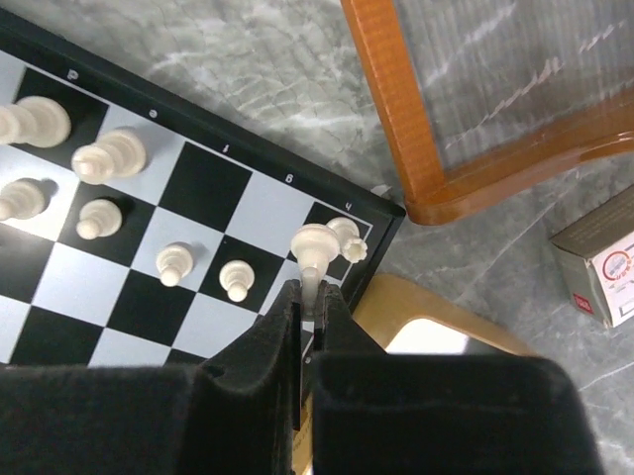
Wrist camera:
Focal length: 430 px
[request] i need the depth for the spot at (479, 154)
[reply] 23.0 centimeters
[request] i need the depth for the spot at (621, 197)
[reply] 25.2 centimeters
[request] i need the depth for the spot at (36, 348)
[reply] 19.9 centimeters
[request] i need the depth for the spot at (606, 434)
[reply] 32.1 centimeters
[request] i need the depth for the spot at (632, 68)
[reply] 23.1 centimeters
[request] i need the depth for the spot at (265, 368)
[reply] 7.0 centimeters
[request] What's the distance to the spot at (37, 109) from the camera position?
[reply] 16.1 centimeters
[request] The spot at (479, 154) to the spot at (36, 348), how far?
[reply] 23.8 centimeters
